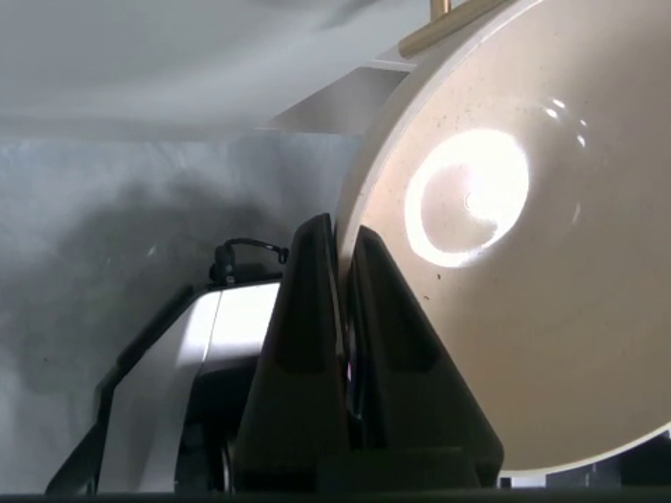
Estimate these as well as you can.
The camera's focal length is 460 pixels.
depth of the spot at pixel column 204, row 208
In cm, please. Maybe 72.8 centimetres.
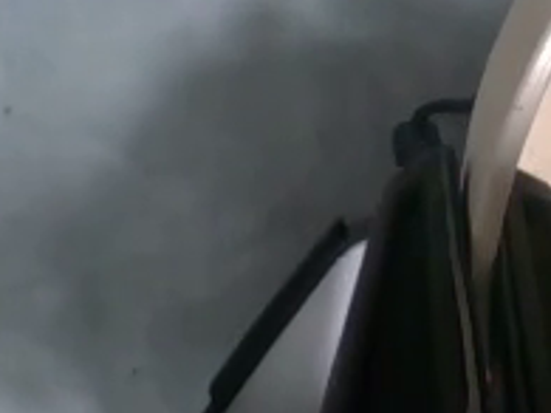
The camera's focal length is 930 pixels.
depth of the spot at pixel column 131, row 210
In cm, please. Maybe 69.7 centimetres.
